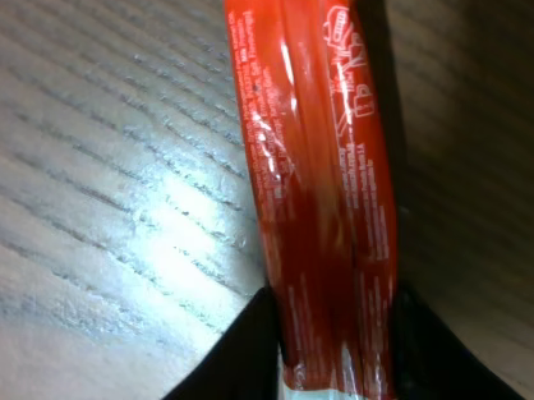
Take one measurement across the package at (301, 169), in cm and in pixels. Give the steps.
True span ≈ 2.7 cm
Opposite edges: (251, 175), (386, 160)
Span in the image = √((386 - 251)² + (175 - 160)²) = 136 px
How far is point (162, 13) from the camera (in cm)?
8.3
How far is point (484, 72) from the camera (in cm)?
8.6
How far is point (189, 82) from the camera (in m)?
0.09
